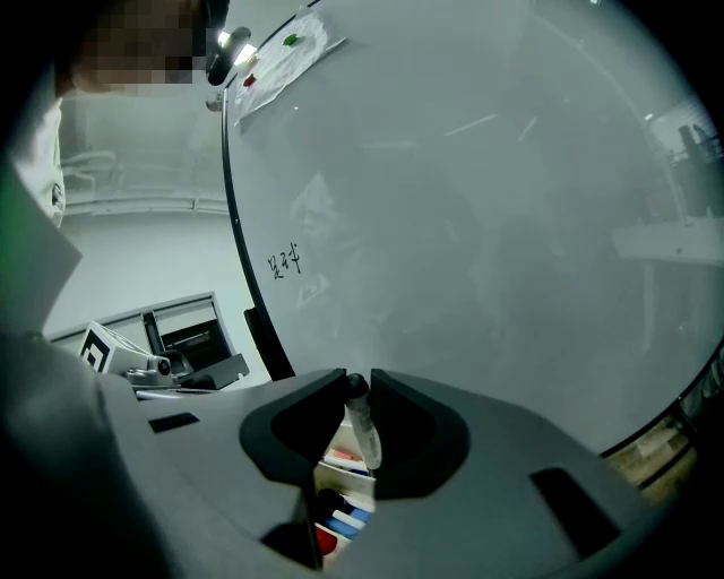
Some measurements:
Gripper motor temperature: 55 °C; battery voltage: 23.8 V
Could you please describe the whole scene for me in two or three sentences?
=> This fisheye view shows a dark grey gripper holding a marker-like object, with some colourful items visible below it. A large whiteboard with a little black handwriting fills much of the view, and a sheet of paper is fixed near its top with red and green pieces. At the left are a person with a pixelated face, a white wall and a white box with a black logo.
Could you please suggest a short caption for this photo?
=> Gripper holding a marker near a whiteboard
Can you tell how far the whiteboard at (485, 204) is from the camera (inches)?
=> ~3.2 inches
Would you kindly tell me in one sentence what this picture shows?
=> A gripper holds a marker-like pen in front of a large whiteboard, with a person partly visible at the upper left.
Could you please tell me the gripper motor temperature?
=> 55 °C
